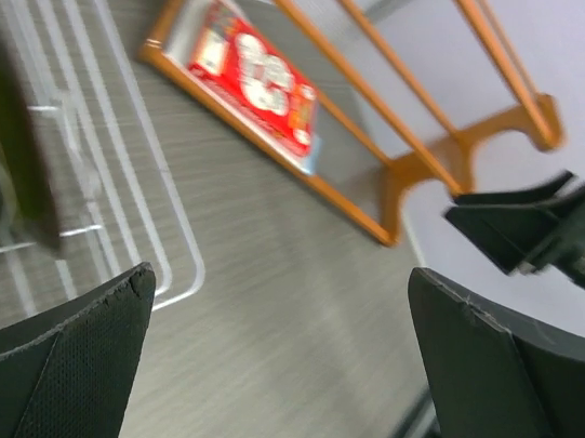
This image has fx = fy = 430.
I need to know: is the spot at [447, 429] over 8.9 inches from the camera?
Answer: No.
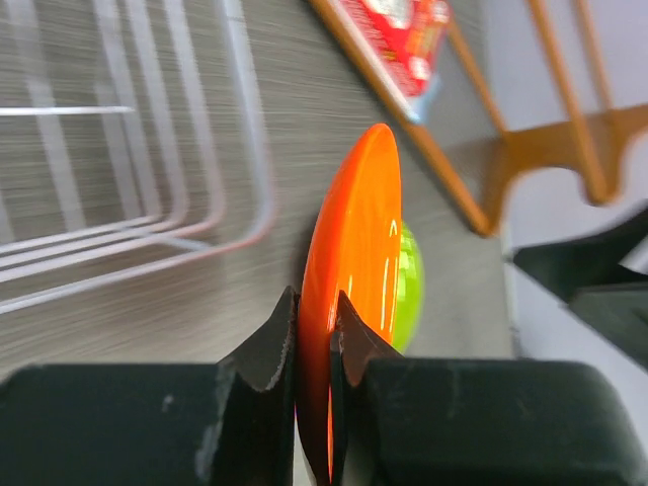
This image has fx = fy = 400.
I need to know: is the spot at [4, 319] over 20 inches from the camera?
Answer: No.
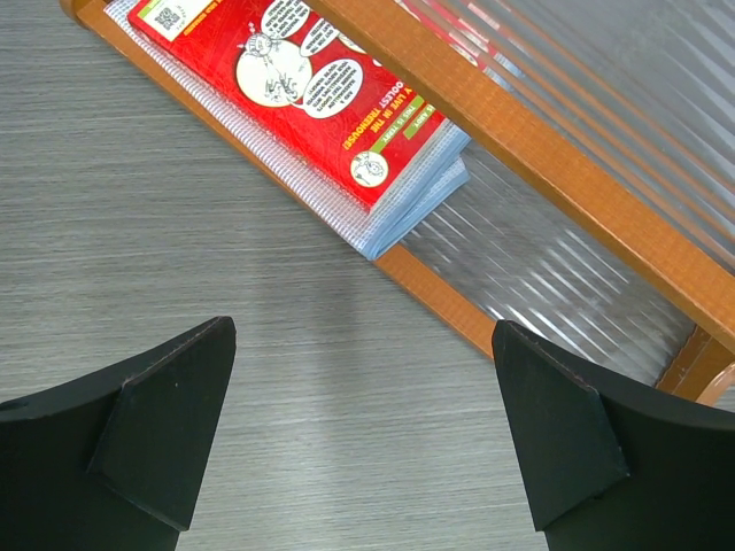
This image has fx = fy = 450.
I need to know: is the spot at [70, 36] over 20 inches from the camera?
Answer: No.
